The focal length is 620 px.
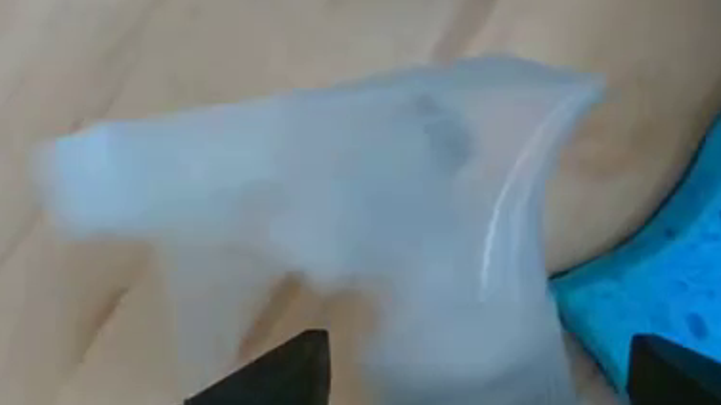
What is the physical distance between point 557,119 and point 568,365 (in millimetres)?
55

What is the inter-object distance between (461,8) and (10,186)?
96 millimetres

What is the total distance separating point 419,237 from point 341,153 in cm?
2.4

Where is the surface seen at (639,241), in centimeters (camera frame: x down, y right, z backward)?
(0.8, 6.0, -12.9)

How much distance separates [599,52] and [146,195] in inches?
3.96

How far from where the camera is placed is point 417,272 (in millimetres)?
130

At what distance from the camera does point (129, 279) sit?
5.00 inches

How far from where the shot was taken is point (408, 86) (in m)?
0.131

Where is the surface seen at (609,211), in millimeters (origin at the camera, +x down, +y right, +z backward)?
(2, 57, -137)

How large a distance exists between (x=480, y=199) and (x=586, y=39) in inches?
1.73

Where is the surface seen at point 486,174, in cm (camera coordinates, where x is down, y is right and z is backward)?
(-0.6, 2.7, -12.9)

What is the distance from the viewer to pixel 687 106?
139 mm

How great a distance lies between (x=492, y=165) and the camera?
0.129 m

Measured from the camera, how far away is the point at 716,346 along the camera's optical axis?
12.2 centimetres

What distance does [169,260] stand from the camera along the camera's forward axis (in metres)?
0.128

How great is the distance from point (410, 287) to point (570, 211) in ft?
0.133

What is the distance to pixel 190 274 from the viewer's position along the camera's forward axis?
0.128m

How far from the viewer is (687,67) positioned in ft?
0.455
